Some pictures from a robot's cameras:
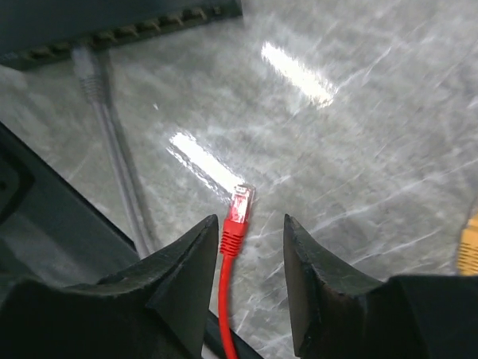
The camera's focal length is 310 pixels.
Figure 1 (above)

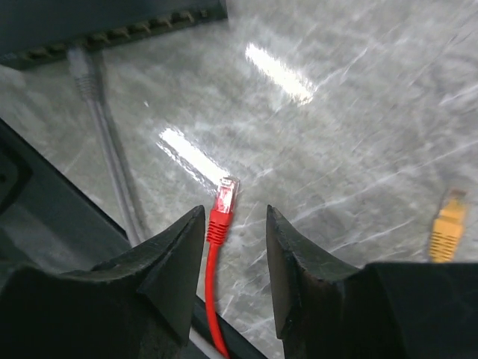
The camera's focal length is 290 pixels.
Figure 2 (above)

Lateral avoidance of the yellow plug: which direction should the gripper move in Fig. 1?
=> left
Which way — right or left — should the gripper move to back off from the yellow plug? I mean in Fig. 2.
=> left
